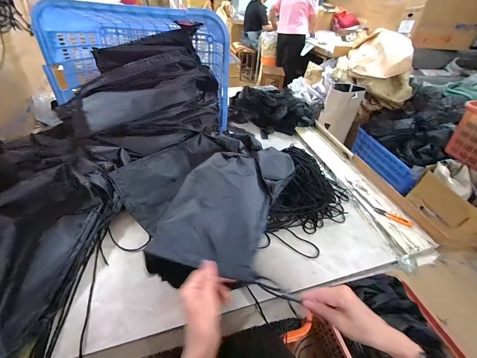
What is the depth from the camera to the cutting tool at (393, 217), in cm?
65.9
